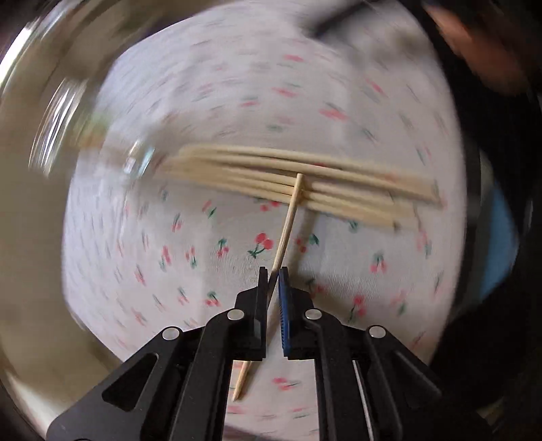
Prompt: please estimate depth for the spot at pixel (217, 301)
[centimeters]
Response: 13.6cm

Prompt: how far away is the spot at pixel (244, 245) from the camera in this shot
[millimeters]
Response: 135mm

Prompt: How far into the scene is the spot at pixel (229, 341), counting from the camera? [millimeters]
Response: 66mm

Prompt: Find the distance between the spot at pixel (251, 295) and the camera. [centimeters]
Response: 9.7cm

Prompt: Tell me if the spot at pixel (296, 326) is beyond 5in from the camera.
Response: no

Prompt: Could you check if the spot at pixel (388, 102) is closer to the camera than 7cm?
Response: no

